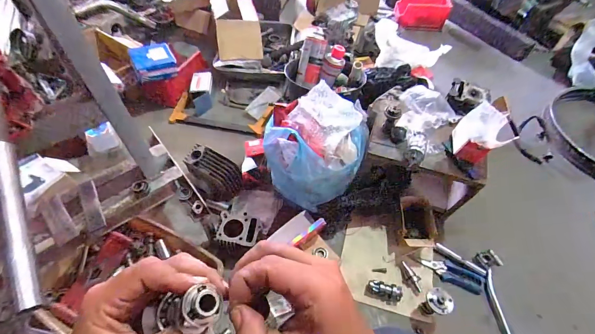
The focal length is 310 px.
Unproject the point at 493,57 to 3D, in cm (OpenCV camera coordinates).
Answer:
(88.4, -49.4, 139.7)

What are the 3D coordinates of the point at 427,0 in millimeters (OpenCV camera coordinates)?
(636, -813, 1512)

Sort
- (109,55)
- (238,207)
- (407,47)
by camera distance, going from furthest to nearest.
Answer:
(109,55), (407,47), (238,207)

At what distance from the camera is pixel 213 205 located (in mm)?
843

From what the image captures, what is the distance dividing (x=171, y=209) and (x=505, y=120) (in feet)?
2.767

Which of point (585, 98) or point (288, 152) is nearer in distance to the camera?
point (288, 152)

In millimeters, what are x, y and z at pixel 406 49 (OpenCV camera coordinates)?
(398, -431, 1129)

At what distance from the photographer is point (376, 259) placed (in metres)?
0.806

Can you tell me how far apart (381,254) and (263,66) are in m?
0.829

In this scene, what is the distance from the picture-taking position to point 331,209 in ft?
2.561

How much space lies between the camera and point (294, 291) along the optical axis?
0.202 m

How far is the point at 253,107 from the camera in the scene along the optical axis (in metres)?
1.119

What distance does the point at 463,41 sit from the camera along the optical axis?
1.469 m

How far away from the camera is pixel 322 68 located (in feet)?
3.074

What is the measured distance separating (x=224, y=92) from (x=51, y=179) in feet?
1.953

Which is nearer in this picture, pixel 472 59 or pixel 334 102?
pixel 334 102

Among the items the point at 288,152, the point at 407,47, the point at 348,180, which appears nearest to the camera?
the point at 288,152

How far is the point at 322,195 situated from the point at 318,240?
0.112 m

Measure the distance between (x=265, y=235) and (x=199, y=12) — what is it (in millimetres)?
1073

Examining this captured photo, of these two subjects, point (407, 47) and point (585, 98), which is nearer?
point (407, 47)

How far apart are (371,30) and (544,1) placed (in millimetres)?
726

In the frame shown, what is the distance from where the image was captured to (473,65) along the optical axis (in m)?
1.457

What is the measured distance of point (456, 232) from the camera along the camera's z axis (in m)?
0.828
